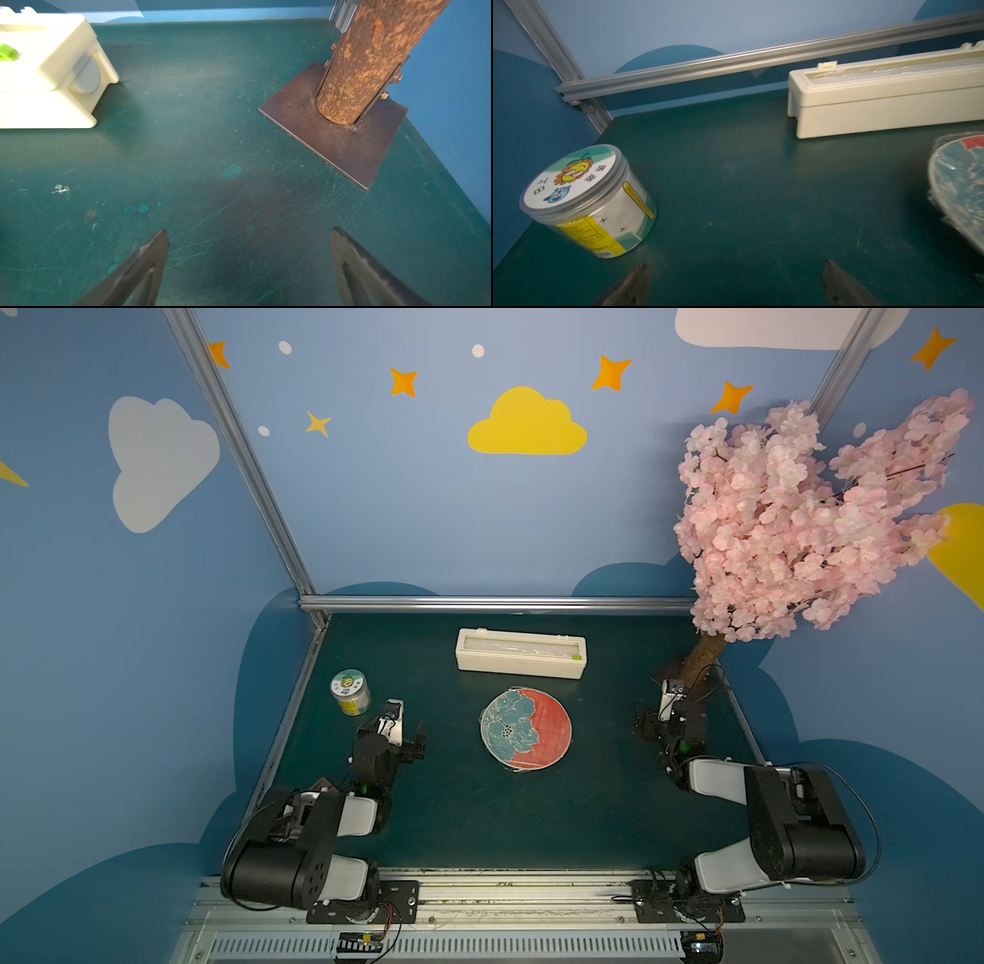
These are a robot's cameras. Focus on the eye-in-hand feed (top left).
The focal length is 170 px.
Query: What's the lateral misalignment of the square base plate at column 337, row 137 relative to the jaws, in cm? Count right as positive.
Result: 11.4
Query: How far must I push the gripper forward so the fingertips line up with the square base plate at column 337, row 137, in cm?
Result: 13.3
